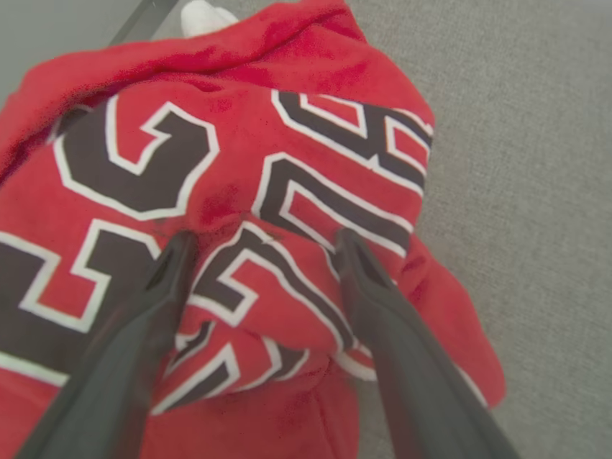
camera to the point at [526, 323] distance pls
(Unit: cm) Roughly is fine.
14 centimetres
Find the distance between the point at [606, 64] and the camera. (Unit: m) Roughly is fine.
0.18 metres
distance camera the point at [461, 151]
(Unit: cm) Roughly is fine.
16 centimetres
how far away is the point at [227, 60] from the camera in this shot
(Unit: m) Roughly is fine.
0.12 metres
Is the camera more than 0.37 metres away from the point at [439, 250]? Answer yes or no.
no
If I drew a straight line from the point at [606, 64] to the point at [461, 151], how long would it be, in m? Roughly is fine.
0.10 metres
